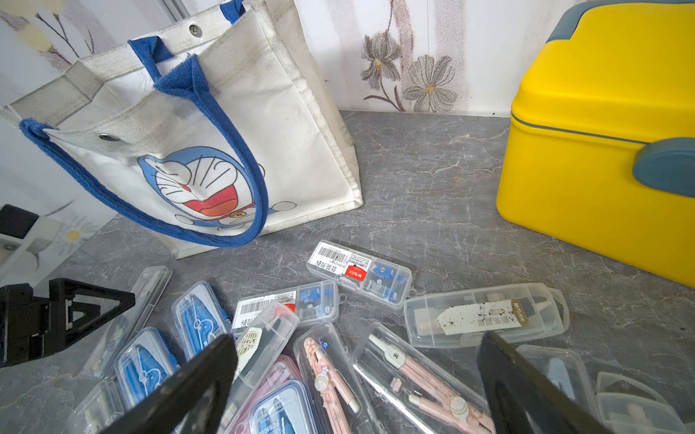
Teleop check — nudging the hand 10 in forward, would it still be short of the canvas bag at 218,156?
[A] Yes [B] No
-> B
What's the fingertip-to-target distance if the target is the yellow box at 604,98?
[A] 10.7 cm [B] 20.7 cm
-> B
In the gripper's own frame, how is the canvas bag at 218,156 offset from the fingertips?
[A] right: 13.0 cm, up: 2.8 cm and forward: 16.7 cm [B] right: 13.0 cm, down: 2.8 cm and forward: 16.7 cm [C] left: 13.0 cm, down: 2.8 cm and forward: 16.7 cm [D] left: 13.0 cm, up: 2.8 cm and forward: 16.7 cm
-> D
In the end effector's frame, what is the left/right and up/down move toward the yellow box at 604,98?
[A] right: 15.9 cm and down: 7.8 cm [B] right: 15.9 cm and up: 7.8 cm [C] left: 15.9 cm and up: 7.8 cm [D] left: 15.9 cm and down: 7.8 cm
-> B
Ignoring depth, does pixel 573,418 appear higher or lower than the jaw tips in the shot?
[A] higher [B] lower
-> B
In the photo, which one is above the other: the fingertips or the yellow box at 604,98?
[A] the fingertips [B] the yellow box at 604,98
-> B
